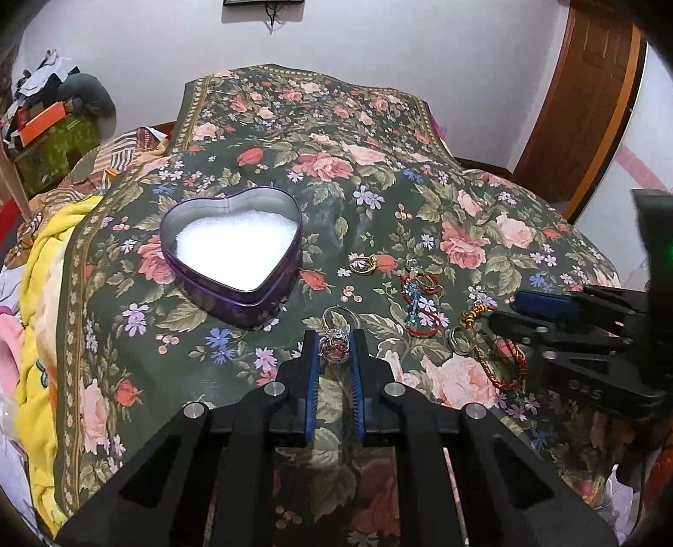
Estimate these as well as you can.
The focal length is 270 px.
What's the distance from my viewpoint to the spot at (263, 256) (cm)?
15.3 cm

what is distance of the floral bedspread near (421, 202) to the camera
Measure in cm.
25.0 cm

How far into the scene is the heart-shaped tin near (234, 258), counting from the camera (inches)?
6.1 in

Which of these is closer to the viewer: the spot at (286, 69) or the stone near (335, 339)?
the stone near (335, 339)

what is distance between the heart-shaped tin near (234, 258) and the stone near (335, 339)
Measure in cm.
8.0 cm

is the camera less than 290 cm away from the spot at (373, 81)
yes

